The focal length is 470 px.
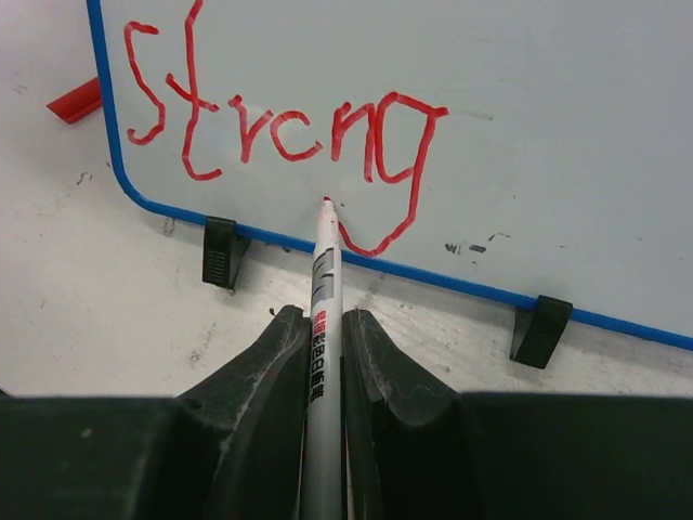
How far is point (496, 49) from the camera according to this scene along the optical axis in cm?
15.1

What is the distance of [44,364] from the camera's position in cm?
22.2

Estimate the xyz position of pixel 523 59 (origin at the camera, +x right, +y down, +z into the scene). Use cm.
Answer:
(5.7, -6.4, 15.0)

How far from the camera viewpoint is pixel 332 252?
0.162 m

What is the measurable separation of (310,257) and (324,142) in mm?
68

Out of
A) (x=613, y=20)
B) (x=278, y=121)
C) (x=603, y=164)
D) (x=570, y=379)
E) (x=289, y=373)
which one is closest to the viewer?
(x=289, y=373)

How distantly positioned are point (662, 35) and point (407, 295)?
13.6cm

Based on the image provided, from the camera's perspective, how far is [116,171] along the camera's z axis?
0.706 ft

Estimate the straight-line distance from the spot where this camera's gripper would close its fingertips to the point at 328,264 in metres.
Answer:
0.018

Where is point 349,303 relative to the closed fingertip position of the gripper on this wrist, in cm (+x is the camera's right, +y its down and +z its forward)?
(0.8, 0.3, 7.6)

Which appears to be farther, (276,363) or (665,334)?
(665,334)

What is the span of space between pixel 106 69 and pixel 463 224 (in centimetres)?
15.9

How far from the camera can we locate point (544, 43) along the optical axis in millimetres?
147

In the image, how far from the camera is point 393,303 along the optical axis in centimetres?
22.4

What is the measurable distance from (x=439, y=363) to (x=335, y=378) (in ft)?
0.360

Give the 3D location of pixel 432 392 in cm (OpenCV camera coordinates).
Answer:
(1.5, 2.2, 8.0)

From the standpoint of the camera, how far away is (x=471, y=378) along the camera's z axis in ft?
0.692

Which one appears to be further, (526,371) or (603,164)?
(526,371)

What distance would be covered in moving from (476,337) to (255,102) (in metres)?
0.140

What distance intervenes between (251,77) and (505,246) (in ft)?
0.385

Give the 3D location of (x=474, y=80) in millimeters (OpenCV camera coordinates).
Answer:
(43, -60, 157)

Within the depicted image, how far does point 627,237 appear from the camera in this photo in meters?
0.171

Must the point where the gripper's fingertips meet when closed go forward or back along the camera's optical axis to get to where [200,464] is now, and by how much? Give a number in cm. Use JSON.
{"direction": "back", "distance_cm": 11.1}

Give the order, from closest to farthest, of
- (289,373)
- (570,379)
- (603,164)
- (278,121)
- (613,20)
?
(289,373) < (613,20) < (603,164) < (278,121) < (570,379)

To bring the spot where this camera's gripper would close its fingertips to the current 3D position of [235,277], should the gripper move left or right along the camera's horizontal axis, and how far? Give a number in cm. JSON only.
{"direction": "left", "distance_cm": 4.7}

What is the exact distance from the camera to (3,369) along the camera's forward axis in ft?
0.729

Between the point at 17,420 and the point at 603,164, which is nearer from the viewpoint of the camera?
the point at 17,420
